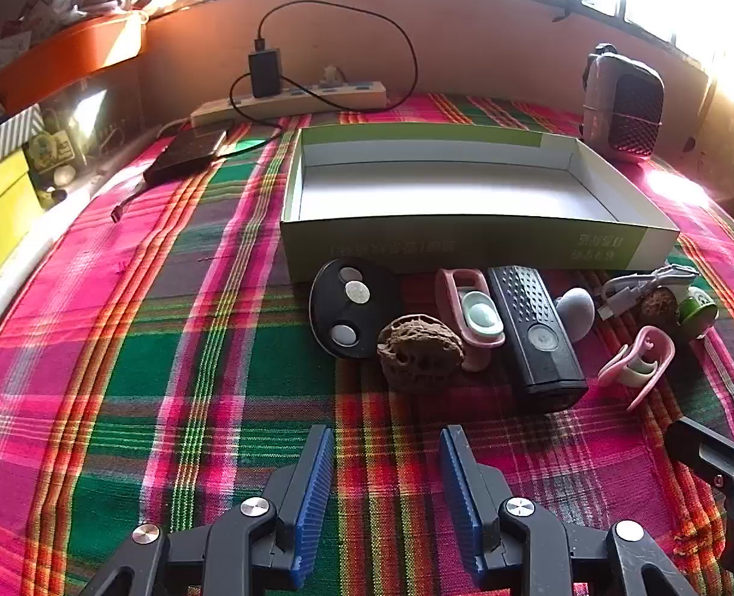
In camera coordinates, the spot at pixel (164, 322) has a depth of 17.1 cm.
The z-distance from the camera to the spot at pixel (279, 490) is 7.9 cm.
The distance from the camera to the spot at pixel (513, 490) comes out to 10.8 cm.
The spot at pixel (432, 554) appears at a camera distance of 9.4 cm.
